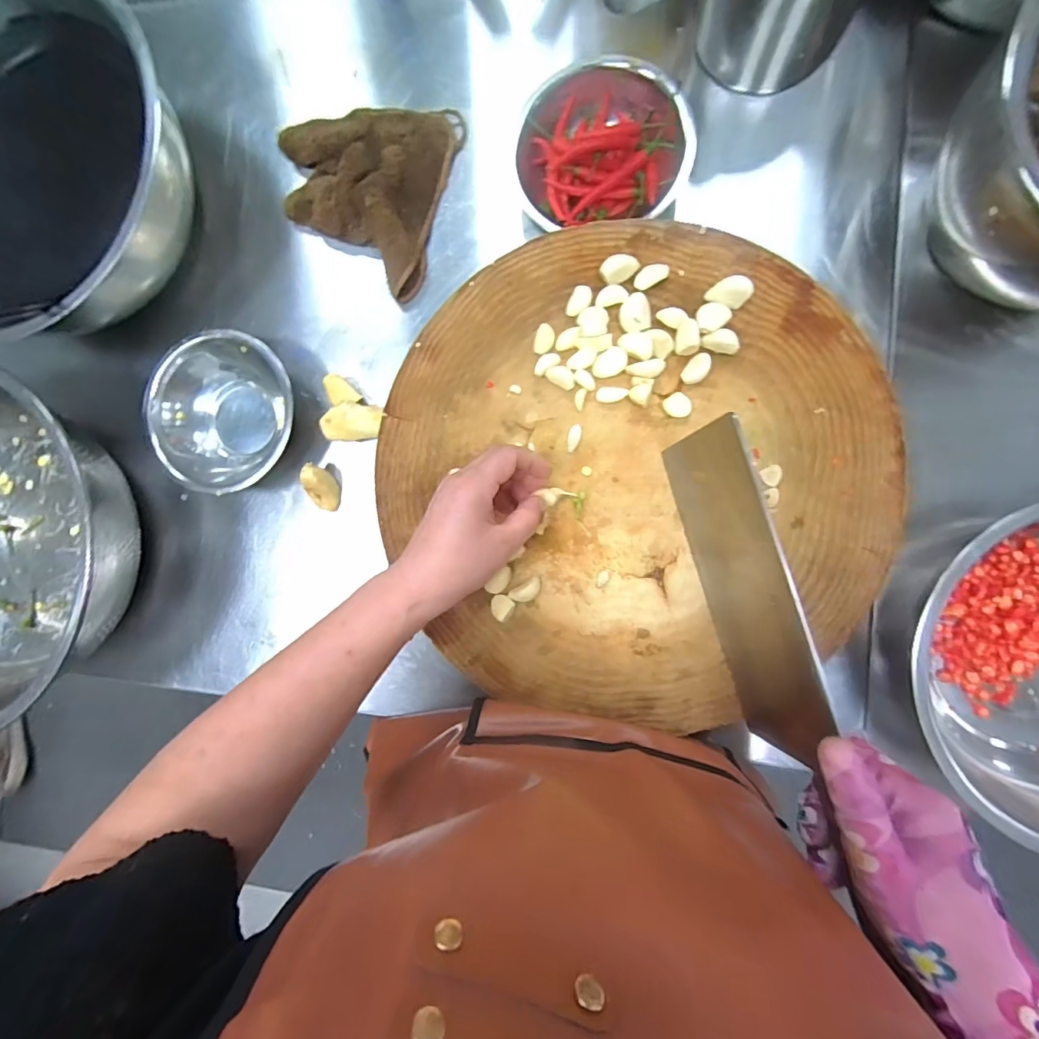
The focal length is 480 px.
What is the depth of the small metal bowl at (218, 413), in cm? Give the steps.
Endpoints: (219, 329), (219, 496)
True span ≈ 17.6 cm
Apparent span = 496 − 329 = 167 px
Depth = focal length × true span ÷ apparent span = 480 × 17.6 ÷ 167 = 50.6 cm
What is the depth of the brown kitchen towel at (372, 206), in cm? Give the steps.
Endpoints: (399, 108), (399, 304)
True span ≈ 20.6 cm
Apparent span = 304 − 108 = 196 px
Depth = focal length × true span ÷ apparent span = 480 × 20.6 ÷ 196 = 50.4 cm
